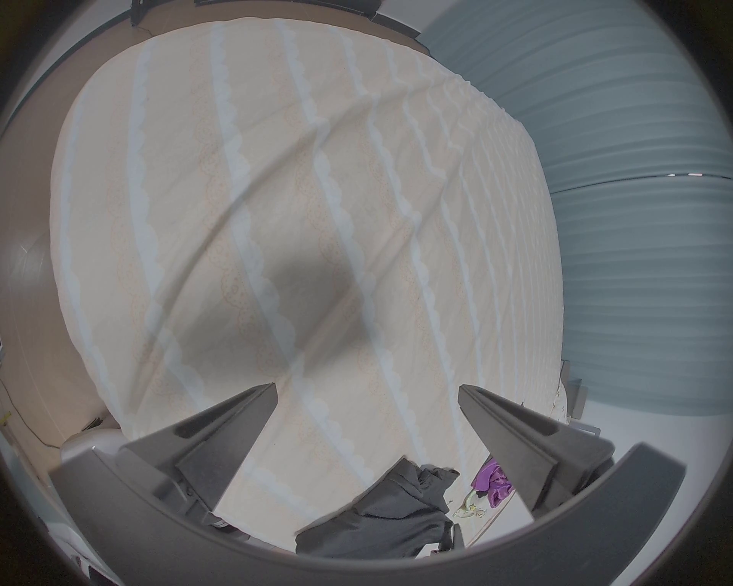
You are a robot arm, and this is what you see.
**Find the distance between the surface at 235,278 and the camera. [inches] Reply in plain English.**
The surface at 235,278 lies at roughly 4.6 inches from the camera.

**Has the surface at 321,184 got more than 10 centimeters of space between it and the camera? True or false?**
true

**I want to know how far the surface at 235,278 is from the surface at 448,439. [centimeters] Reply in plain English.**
A string stretched from the surface at 235,278 to the surface at 448,439 would measure 34.8 centimeters.

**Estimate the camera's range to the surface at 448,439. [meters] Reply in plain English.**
The surface at 448,439 has a depth from the camera of 0.251 meters.

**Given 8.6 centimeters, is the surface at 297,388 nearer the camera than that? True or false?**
false

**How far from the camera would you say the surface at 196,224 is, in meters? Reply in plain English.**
The surface at 196,224 is at a depth of 0.101 meters.

